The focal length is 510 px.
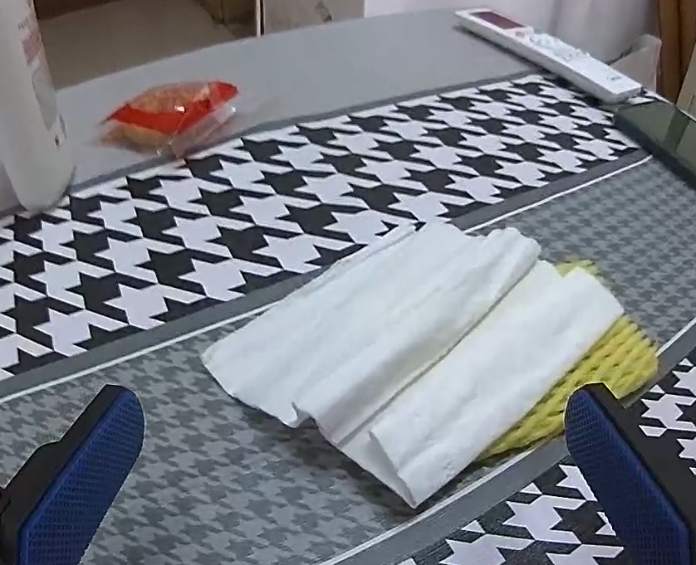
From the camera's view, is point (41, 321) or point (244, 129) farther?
point (244, 129)

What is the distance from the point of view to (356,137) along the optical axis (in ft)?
0.991

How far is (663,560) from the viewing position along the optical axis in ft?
0.211

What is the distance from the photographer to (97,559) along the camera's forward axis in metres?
0.135

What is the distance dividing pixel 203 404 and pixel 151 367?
2.8 centimetres

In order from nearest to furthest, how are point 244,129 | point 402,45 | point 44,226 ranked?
point 44,226
point 244,129
point 402,45

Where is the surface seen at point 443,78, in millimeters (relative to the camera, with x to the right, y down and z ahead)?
(73, -155, 364)

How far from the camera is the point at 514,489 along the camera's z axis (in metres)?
0.158

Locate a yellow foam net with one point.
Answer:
(598, 367)

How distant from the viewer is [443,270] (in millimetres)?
195

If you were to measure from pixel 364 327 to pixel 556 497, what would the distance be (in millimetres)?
92

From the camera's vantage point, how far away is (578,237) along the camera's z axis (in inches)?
9.58

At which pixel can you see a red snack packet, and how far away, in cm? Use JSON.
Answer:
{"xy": [175, 109], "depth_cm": 27.8}

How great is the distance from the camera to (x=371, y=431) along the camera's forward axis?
0.146 m

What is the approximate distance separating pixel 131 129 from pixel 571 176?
26.8cm

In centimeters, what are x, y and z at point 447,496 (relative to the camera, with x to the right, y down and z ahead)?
(3.2, 7.2, 15.7)

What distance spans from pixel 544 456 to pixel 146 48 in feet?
8.813

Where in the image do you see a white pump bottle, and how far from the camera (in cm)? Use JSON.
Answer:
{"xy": [7, 77], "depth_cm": 19.3}

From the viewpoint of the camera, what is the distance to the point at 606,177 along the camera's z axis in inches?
11.11

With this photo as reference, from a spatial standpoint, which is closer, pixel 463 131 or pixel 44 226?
pixel 44 226
